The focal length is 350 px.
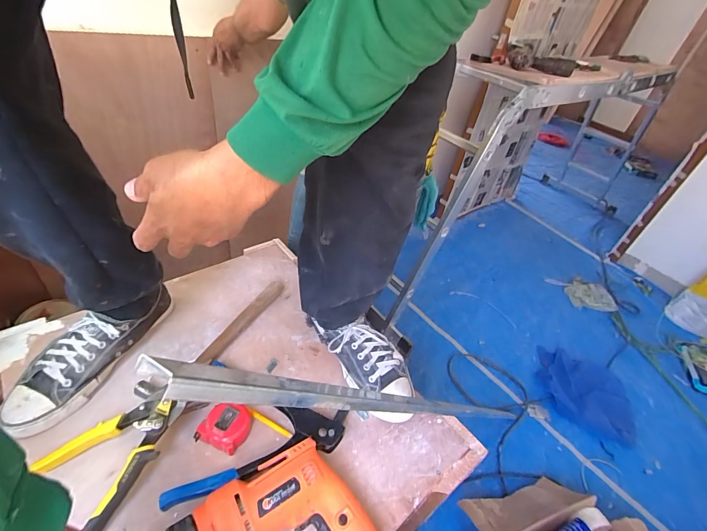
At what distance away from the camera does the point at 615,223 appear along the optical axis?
213.5 cm

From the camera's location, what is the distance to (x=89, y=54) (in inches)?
35.09

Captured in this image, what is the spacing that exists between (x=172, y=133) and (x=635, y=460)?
1.82 m

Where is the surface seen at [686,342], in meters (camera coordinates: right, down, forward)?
(1.383, 0.319, 1.444)

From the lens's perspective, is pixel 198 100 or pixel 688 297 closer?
pixel 198 100

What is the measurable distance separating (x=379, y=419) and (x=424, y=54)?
51.0 cm

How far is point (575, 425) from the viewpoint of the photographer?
117.9 centimetres

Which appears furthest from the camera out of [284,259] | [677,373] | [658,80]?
[658,80]

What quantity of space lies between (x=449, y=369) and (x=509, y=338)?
13.70 inches

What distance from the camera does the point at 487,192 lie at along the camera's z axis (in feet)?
7.66

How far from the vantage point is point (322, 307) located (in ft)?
1.78

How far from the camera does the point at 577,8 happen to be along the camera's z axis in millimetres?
1719

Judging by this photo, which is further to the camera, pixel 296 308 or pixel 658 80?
pixel 658 80

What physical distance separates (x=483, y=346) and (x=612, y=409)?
0.46m

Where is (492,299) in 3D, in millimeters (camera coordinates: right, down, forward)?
(668, 164, 1668)

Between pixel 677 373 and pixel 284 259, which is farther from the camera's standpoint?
pixel 677 373

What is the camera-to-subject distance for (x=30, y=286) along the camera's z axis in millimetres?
1065

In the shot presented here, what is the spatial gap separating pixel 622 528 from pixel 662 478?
1.337 feet

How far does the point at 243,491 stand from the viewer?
0.42m

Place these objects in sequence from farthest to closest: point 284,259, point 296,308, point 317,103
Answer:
point 284,259 → point 296,308 → point 317,103

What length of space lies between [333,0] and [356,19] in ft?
0.07

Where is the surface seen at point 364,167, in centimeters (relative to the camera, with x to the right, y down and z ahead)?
(1.2, -10.7, 37.7)

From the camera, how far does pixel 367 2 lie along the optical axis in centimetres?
22.1
